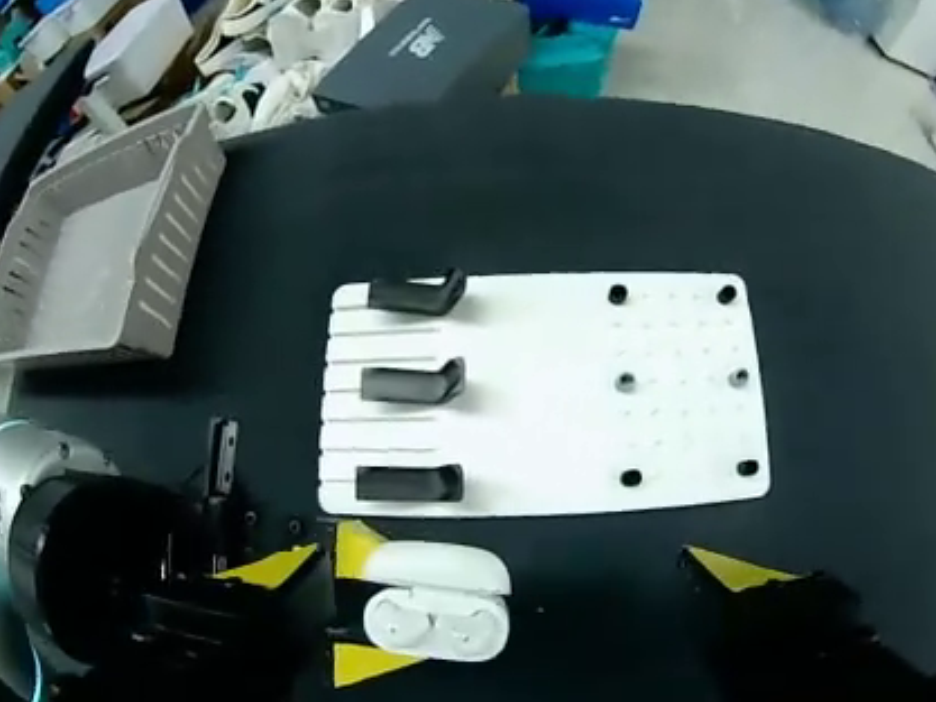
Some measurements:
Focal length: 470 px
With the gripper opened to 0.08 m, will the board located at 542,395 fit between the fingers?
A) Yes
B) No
B
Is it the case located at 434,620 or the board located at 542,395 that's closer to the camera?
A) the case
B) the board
A
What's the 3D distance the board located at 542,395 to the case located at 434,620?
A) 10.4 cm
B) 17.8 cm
B
